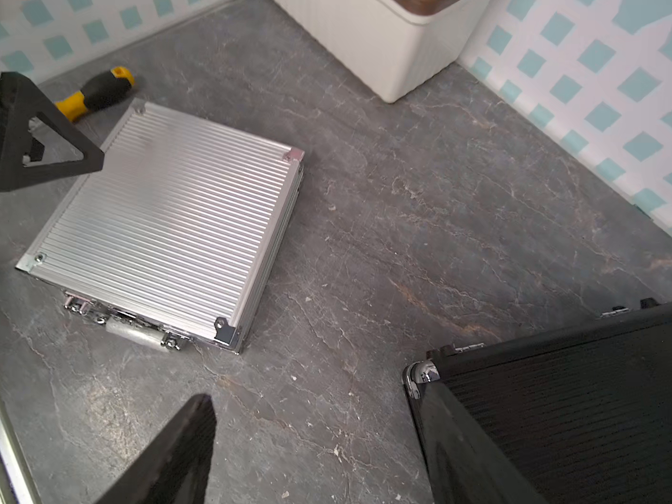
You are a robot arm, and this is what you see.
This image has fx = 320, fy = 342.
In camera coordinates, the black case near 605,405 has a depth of 29.3 cm.
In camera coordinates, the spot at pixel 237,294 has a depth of 28.2 cm.
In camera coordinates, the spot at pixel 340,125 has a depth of 44.9 cm.
